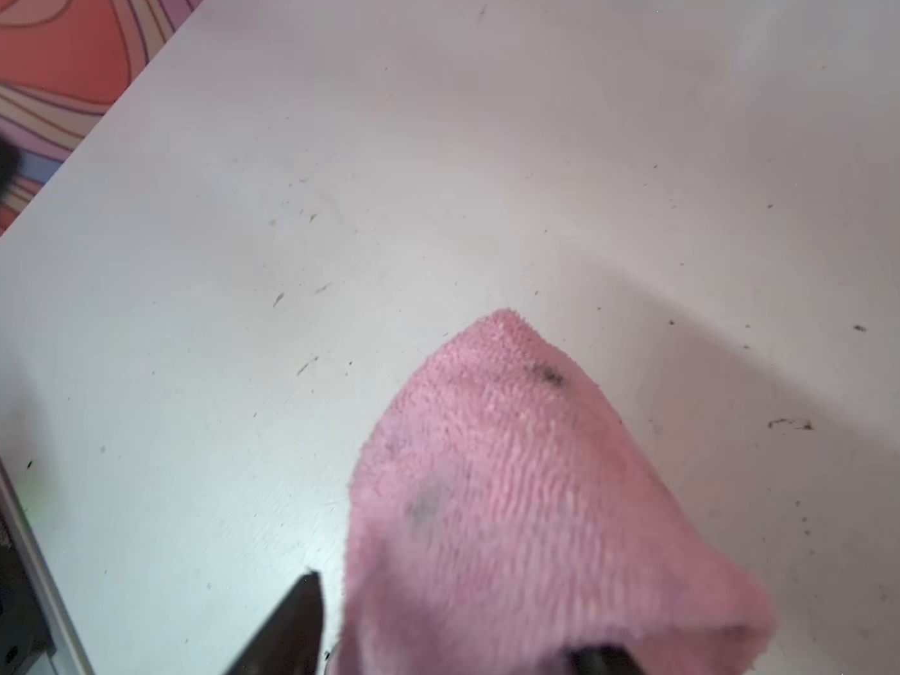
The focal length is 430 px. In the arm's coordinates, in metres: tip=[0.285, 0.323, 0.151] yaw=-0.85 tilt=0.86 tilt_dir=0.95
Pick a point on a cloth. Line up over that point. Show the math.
Cloth: at (508, 488)
Where the gripper would land: (507, 561)
Gap right in the picture ≈ 0.018 m
Gap up in the picture ≈ 0.020 m
Picture right, in the arm's axes = (cos(yaw), sin(yaw)) = (cos(-0.85), sin(-0.85)) = (0.660, -0.751)
Picture up, in the arm's axes = (-sin(yaw), cos(yaw)) = (0.751, 0.660)
Move = gap right × picture right + gap up × picture up = 0.018 × (0.660, -0.751) + 0.020 × (0.751, 0.660) = (0.027, 0.000) m
Target = tip + move = (0.285, 0.323) + (0.027, 0.000) = (0.312, 0.323) m
Length of the move = √(0.027² + 0.000²) = 0.027 m
Lined up already (within 0.02 m)? 0.027 ≥ 0.02, so no
